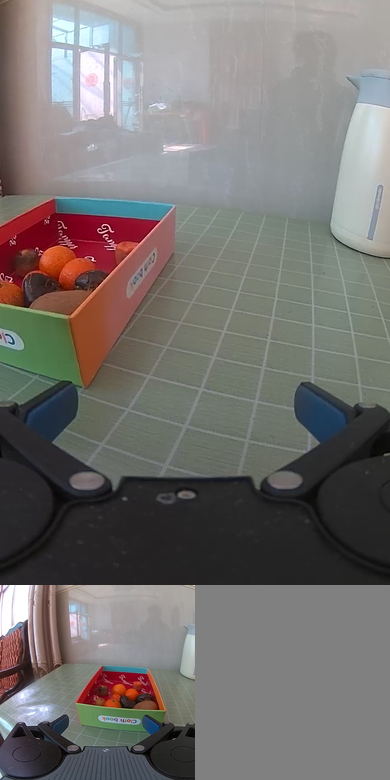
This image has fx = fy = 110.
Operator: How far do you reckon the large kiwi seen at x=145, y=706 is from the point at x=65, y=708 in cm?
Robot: 19.7 cm
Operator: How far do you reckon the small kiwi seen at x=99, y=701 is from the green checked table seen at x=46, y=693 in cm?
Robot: 21.1 cm
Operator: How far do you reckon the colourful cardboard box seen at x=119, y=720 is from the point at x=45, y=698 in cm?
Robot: 25.5 cm
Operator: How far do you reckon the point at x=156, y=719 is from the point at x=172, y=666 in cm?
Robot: 49.4 cm
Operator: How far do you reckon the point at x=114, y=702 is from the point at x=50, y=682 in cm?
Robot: 32.0 cm
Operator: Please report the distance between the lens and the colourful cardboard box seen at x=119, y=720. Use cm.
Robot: 19.3 cm
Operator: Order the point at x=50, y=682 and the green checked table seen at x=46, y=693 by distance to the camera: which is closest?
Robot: The green checked table seen at x=46, y=693
